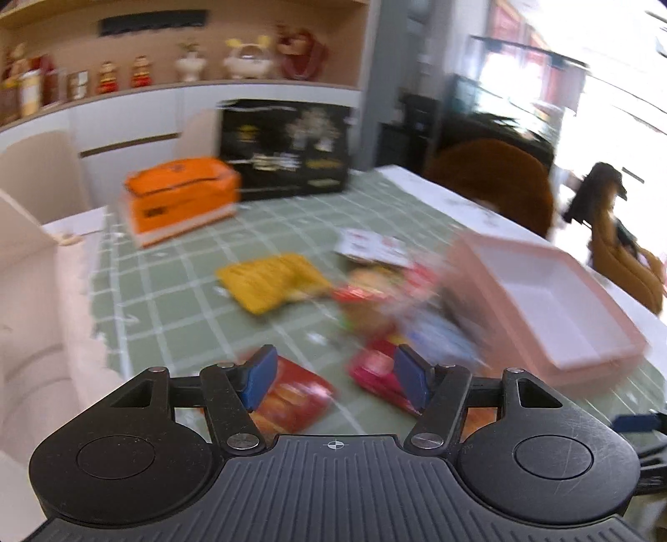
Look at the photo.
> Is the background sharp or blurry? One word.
Blurry
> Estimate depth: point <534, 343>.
~0.194 m
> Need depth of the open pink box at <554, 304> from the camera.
~0.349 m
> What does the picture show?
A dark gripper with blue-tipped jaws faces a table with a green checked cloth, holding colourful packets, boxes and an open pink box, with chairs and shelves behind.
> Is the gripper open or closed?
The gripper is open.
